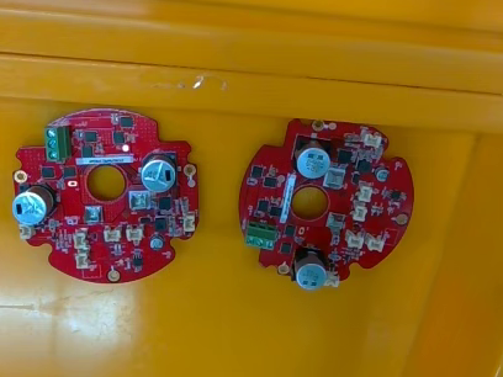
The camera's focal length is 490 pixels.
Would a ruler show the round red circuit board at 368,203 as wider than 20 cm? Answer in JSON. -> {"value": false}
